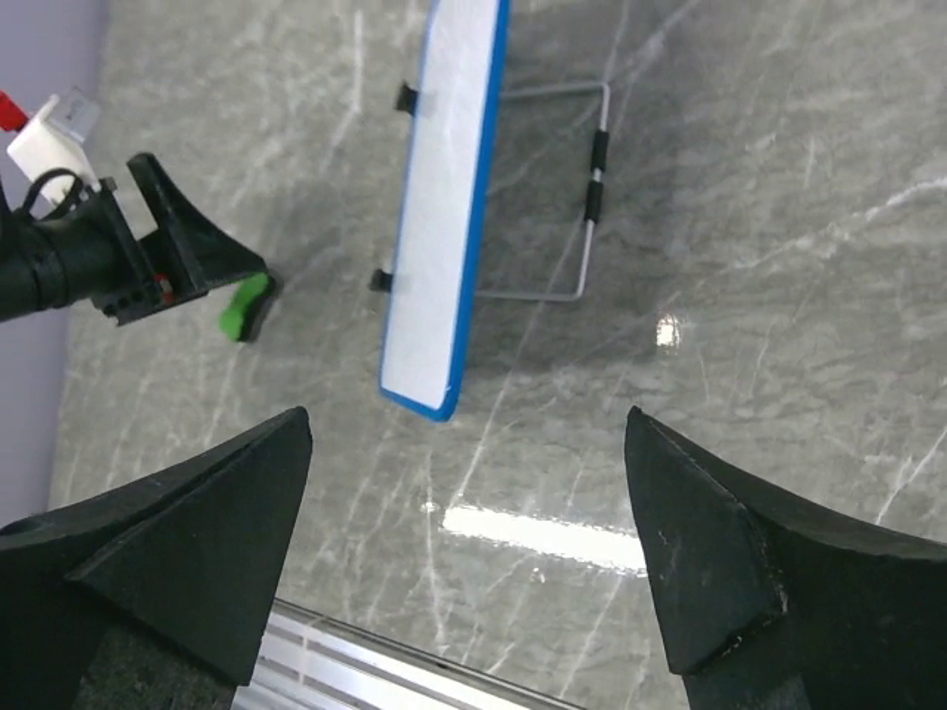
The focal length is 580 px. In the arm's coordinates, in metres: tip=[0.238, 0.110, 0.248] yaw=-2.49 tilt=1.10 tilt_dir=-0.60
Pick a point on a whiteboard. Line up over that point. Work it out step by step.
Whiteboard: pixel (452, 33)
Going straight down, the gripper lands at: (688, 427)
Offset right in the image ≈ -0.112 m
Offset up in the image ≈ 0.246 m
Image right, in the arm's axes = (cos(yaw), sin(yaw)) = (cos(-2.49), sin(-2.49)) = (-0.795, -0.606)
Image up, in the arm's axes = (-sin(yaw), cos(yaw)) = (0.606, -0.795)
Move = offset right · image right + offset up · image up = -0.112 · (-0.795, -0.606) + 0.246 · (0.606, -0.795) = (0.238, -0.128) m
Target = tip + move = (0.238, 0.110) + (0.238, -0.128) = (0.476, -0.018) m
Distance to move = √(0.238² + (-0.128)²) = 0.270 m
Lined up before moving (within 0.02 m)? 0.270 ≥ 0.02, so no
